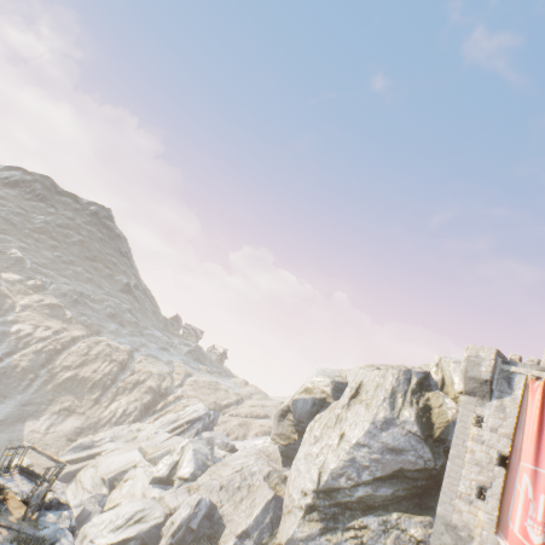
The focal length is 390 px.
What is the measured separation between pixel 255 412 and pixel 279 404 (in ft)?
41.4

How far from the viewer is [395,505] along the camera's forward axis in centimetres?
2579

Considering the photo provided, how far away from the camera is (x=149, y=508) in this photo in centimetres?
3218

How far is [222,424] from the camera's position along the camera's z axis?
56202mm

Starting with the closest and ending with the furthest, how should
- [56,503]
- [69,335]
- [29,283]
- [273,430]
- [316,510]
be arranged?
[56,503]
[316,510]
[273,430]
[69,335]
[29,283]

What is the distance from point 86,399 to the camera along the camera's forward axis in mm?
50915

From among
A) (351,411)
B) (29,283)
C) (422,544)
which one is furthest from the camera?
(29,283)

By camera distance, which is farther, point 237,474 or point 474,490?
point 237,474

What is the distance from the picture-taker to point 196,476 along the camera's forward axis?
116ft

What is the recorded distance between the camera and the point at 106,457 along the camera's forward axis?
40.2 metres

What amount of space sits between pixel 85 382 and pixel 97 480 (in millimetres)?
19502

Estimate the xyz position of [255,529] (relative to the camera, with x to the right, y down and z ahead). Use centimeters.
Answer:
(-147, 1817, 2928)

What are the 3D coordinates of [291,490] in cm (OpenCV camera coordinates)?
(115, 1578, 3016)

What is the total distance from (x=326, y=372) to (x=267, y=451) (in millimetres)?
9236

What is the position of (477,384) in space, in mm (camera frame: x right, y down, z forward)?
(11504, 6267, 24090)

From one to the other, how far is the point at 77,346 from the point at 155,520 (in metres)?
37.2

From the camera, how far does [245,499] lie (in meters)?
32.1

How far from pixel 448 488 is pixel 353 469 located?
19.3 ft

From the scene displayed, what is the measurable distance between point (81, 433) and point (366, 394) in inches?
1346

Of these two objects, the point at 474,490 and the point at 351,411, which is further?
the point at 351,411

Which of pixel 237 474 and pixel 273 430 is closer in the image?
pixel 237 474

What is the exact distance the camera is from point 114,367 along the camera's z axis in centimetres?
5948

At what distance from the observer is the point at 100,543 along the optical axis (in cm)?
2801
